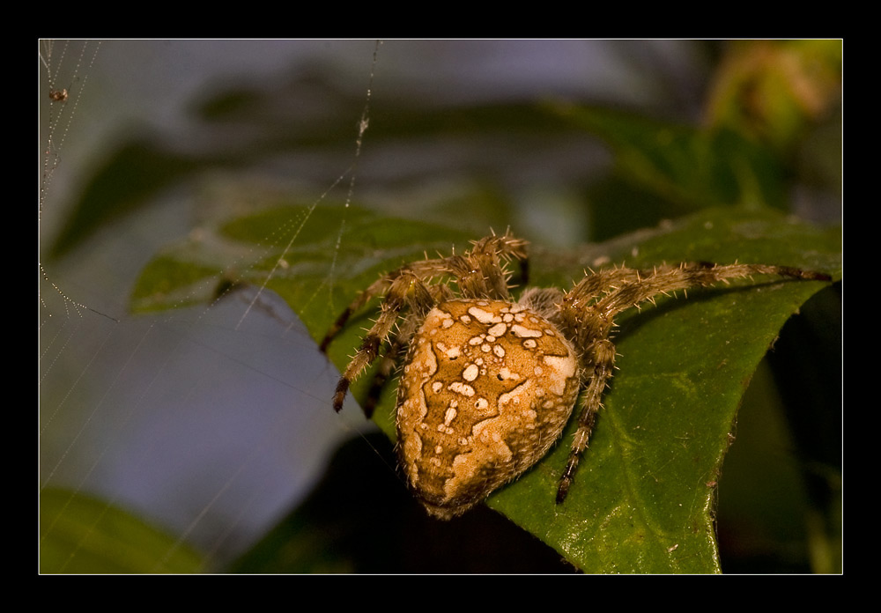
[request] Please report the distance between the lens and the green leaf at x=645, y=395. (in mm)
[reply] approximately 54 mm
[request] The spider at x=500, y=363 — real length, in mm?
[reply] approximately 29 mm
